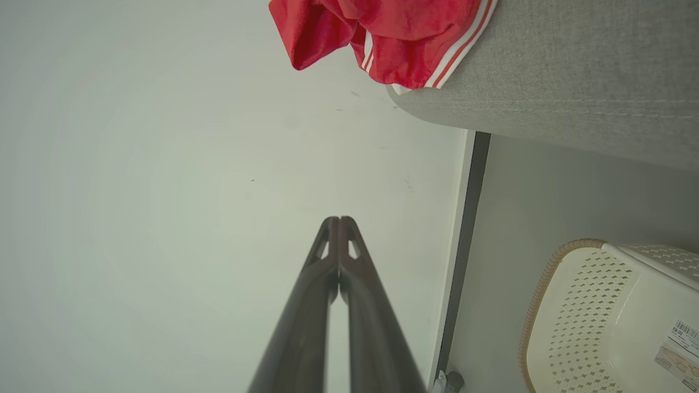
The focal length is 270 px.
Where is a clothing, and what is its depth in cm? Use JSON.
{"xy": [382, 33], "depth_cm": 20.4}
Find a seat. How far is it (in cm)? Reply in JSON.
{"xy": [573, 71], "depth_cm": 13.4}
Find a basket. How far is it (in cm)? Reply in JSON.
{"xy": [611, 322], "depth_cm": 40.7}
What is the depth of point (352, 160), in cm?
64.5
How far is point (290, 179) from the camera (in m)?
0.650
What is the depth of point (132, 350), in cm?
79.4
